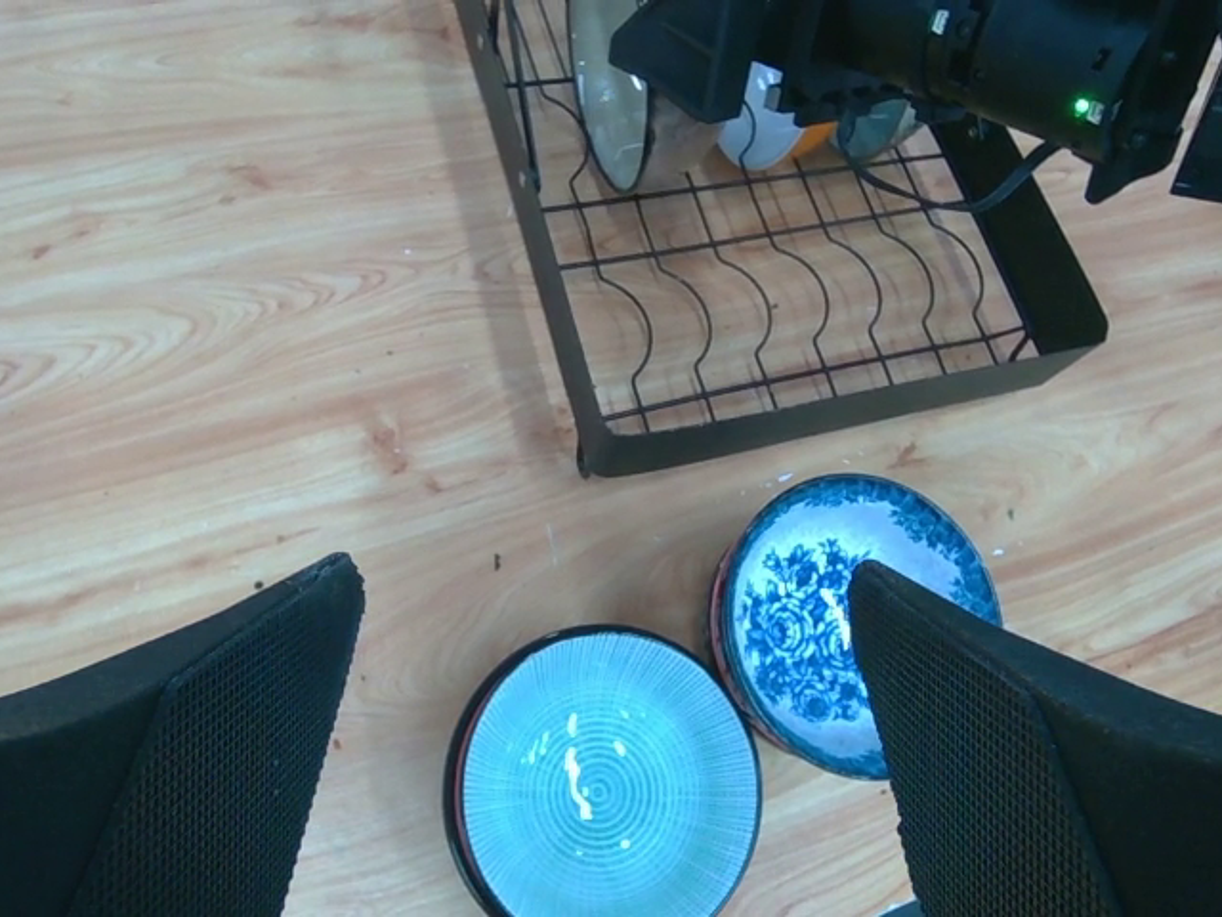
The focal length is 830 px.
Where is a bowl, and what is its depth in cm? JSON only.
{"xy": [600, 763], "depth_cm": 31.9}
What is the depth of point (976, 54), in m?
0.263
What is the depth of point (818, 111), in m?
0.329
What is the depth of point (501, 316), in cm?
45.4
